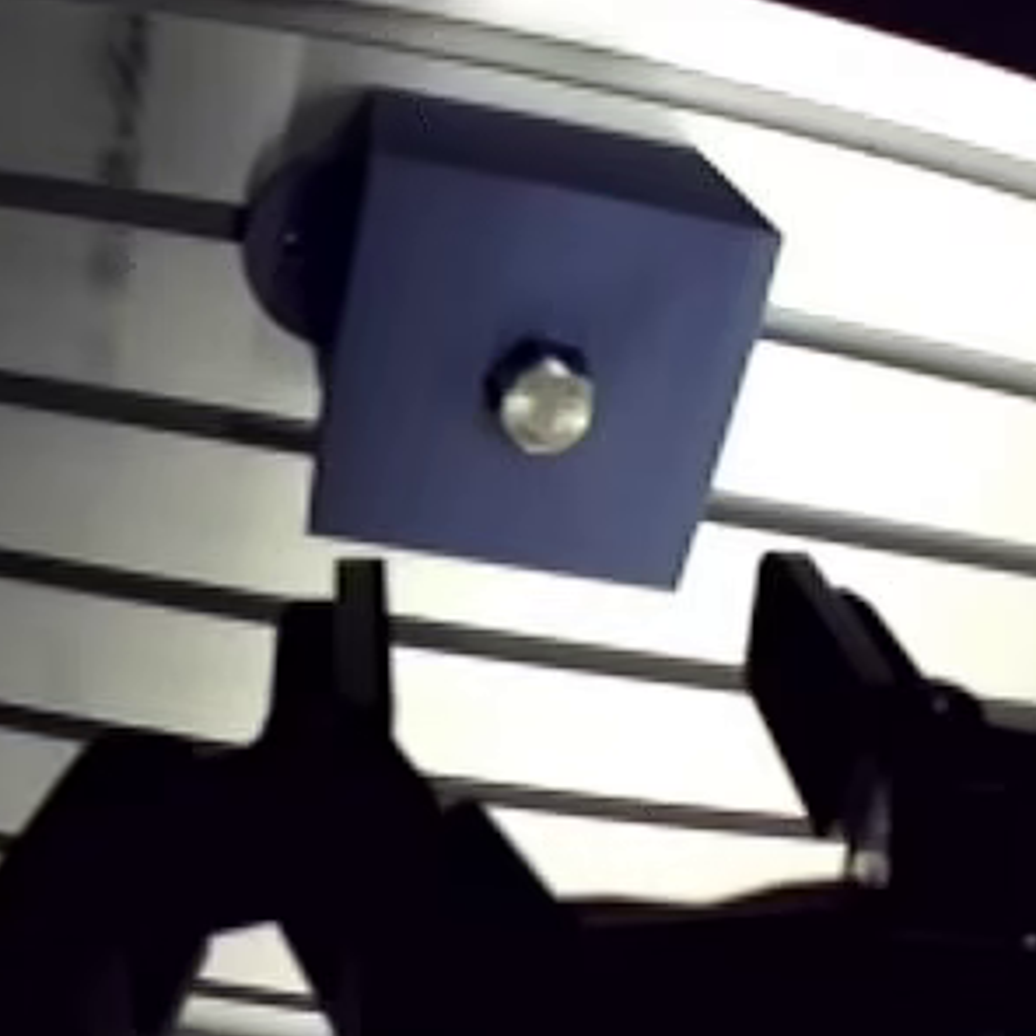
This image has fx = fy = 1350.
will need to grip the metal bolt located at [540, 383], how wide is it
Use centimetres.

1.8 cm

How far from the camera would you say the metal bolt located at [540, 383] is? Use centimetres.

23.2 cm

